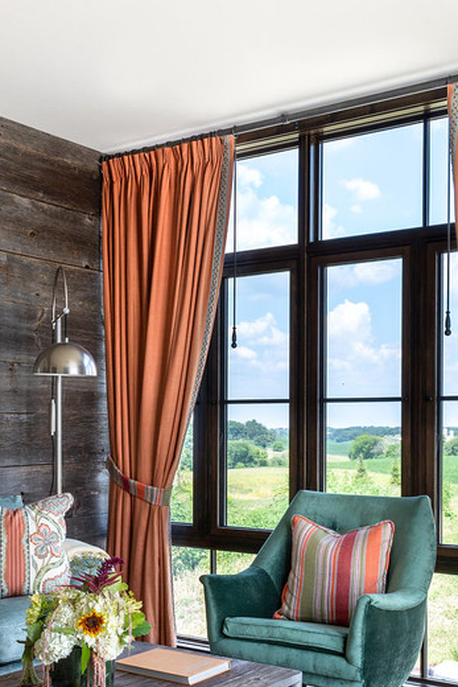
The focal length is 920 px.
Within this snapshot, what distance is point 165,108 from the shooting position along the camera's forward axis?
4.58 metres

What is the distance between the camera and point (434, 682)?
4026 mm

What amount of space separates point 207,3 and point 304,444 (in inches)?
79.4

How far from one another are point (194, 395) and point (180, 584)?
108 centimetres

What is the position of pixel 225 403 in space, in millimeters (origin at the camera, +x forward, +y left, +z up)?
(4821, 22, -320)

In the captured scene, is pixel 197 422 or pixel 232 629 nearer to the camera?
pixel 232 629

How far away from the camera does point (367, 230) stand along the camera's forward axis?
4.41 m

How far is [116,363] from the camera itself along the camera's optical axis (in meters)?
4.94

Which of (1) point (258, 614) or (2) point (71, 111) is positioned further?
(2) point (71, 111)

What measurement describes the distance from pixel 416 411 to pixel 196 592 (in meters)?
1.59

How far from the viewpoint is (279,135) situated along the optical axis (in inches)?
184

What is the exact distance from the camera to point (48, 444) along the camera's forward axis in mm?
4746

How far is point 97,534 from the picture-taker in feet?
16.5

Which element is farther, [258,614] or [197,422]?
[197,422]

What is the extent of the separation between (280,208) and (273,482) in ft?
4.52

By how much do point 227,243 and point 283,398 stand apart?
0.87 meters

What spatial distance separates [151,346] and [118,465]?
668 mm

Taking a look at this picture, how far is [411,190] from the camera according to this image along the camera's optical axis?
4317mm

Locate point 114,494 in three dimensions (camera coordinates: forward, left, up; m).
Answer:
(4.84, 0.62, -0.81)

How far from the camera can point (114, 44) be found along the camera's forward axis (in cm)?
381

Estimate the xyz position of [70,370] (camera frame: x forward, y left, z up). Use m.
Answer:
(4.11, 0.71, -0.12)
